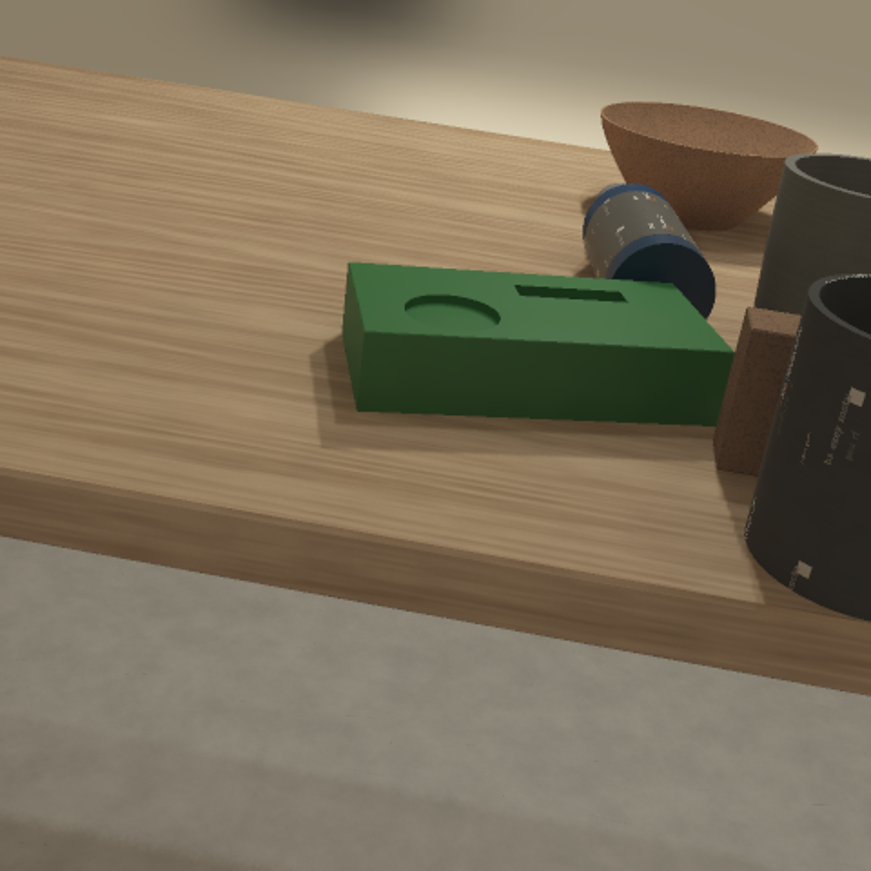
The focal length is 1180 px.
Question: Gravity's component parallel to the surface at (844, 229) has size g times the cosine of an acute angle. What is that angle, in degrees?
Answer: around 1°

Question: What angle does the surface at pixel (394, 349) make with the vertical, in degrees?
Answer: around 0°

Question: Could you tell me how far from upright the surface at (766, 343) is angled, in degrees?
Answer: around 0°

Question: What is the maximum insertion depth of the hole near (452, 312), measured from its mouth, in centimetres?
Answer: around 0.4 cm

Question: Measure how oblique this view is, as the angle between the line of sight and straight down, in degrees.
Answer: around 63°

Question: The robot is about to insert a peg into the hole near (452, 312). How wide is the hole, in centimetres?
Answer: around 4.3 cm

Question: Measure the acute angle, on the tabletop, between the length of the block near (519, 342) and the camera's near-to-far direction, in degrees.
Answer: around 78°

